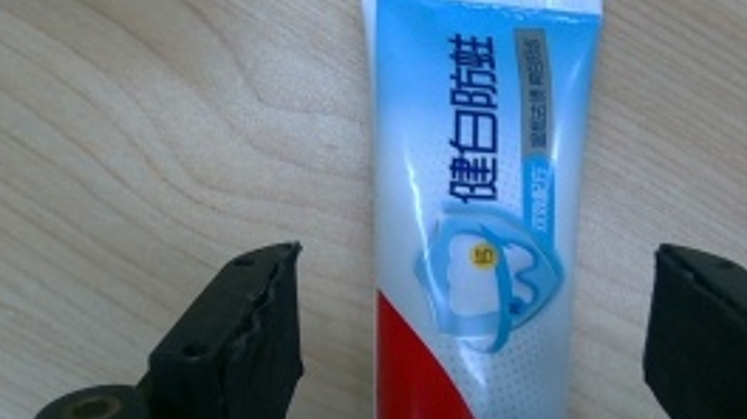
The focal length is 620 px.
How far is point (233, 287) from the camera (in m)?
0.09
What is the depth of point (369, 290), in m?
0.15
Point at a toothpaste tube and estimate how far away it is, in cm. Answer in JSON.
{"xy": [482, 41], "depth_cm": 14.3}
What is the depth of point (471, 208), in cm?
13.0
